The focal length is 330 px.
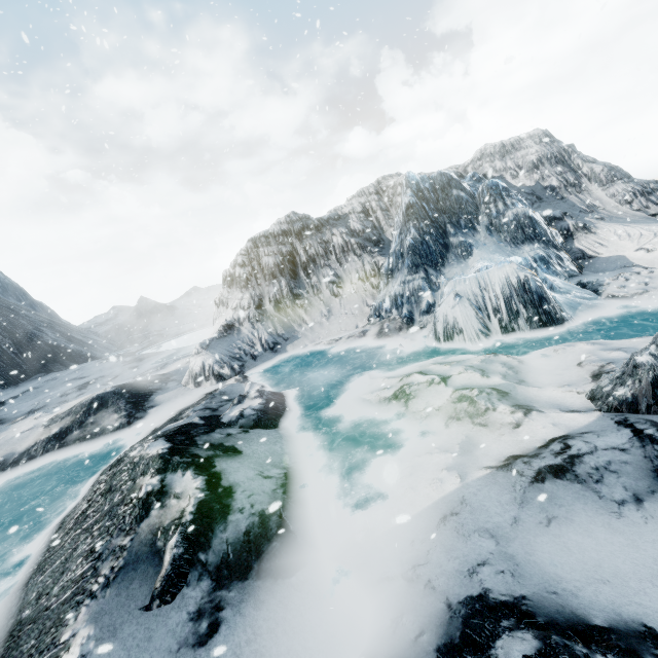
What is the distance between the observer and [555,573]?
2717 mm

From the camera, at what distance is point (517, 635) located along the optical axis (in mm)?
2141

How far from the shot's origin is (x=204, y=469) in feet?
16.0

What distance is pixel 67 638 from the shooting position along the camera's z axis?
10.3 feet

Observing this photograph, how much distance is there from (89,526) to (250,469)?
2205 mm

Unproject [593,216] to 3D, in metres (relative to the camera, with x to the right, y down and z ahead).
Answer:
(10.13, -4.31, 12.59)

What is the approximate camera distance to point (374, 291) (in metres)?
13.7

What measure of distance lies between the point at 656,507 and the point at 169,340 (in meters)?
27.3

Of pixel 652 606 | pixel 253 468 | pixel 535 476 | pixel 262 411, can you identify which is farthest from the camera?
pixel 262 411

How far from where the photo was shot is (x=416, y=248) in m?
12.3

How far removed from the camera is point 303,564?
11.8 feet

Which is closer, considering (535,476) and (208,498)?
(535,476)

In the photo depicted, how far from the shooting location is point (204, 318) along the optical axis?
100 ft

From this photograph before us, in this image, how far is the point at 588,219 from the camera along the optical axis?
12.5m

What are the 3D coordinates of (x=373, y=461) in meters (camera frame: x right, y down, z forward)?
(0.68, 2.01, 5.01)

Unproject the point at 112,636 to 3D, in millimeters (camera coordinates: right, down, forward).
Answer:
(-2004, 2852, 3047)

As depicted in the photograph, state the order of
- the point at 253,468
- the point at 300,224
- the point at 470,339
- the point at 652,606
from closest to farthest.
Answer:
1. the point at 652,606
2. the point at 253,468
3. the point at 470,339
4. the point at 300,224

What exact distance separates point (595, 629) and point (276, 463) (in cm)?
401

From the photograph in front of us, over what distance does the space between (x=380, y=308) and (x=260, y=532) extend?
914cm

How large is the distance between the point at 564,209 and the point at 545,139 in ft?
14.4

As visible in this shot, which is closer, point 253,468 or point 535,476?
point 535,476

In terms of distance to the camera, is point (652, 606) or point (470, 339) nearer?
point (652, 606)

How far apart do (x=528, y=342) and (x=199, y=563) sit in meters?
7.47
